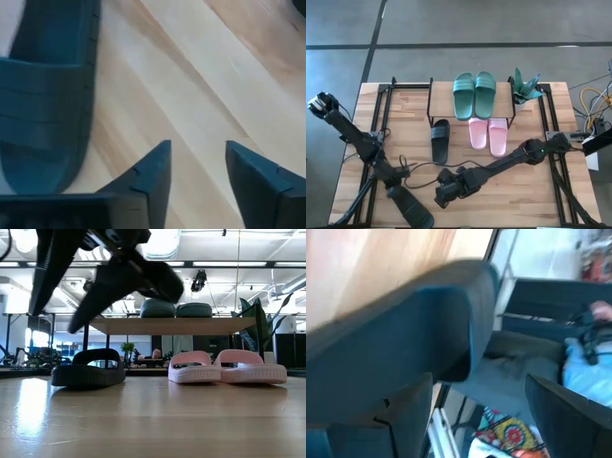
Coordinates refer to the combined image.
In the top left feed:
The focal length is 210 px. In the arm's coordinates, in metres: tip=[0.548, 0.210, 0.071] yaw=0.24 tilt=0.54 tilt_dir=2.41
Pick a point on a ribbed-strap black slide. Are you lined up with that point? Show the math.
Ribbed-strap black slide: at (44, 95)
Going straight down, the gripper lands at: (223, 143)
Offset right in the picture ≈ -0.122 m
Offset up in the picture ≈ 0.036 m
Picture right, in the arm's axes = (cos(yaw), sin(yaw)) = (cos(0.24), sin(0.24)) = (0.971, 0.238)
Picture up, in the arm's axes = (-sin(yaw), cos(yaw)) = (-0.238, 0.971)
Move = offset right · picture right + offset up · picture up = -0.122 · (0.971, 0.238) + 0.036 · (-0.238, 0.971) = (-0.127, 0.006) m
Goal = tip + move = (0.548, 0.210) + (-0.127, 0.006) = (0.421, 0.216) m
Length of the move = √((-0.127)² + 0.006²) = 0.127 m
Lined up (within 0.02 m)? 0.127 ≥ 0.02, so no
